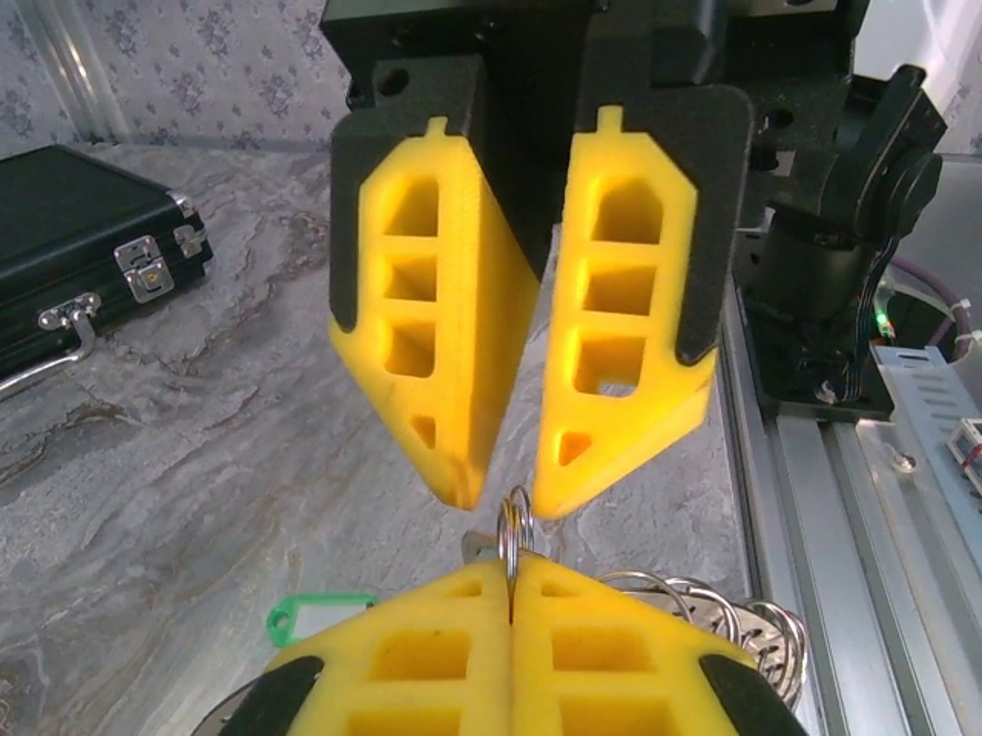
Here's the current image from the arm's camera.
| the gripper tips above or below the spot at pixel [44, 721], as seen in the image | above |
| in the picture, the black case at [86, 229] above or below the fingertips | above |
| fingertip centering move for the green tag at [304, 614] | left by 8.3 cm, then down by 12.8 cm |
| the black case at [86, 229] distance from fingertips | 40.2 cm |
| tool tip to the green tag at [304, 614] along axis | 11.1 cm |
